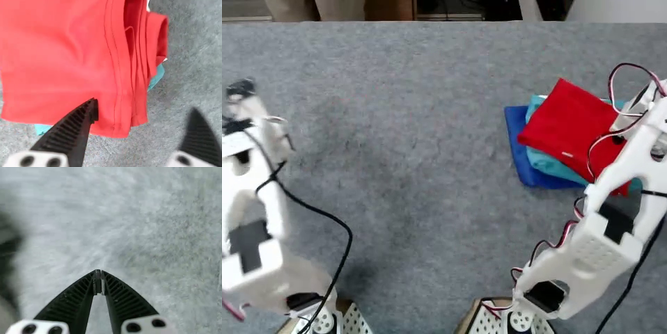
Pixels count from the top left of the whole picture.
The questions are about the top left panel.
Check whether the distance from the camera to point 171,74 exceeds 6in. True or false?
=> True
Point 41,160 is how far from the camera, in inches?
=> 2.9in
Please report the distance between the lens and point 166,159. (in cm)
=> 25.9cm
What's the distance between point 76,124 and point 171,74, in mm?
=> 160mm
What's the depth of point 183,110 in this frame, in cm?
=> 23.3cm
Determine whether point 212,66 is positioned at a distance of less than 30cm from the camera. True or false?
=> True
